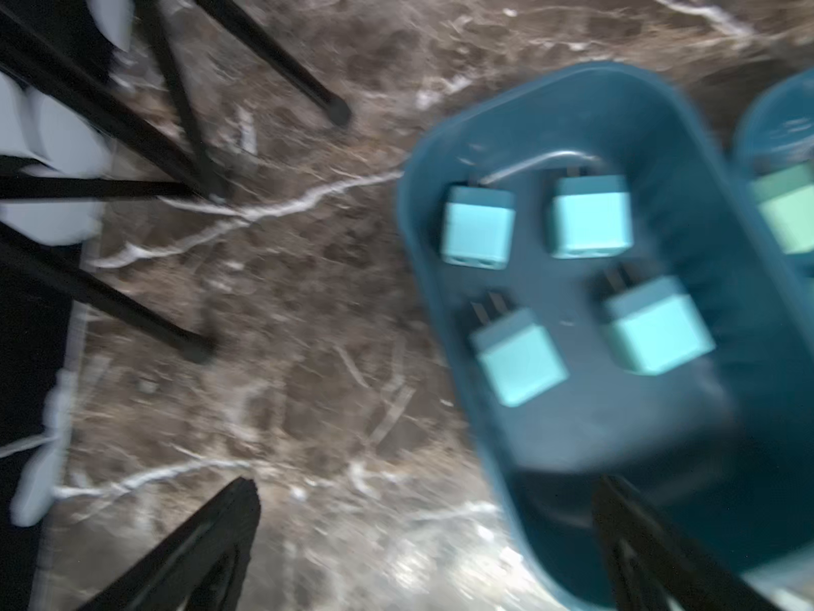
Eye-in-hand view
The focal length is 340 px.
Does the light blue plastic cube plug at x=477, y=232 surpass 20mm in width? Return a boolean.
True
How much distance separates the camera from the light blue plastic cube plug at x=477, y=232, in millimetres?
218mm
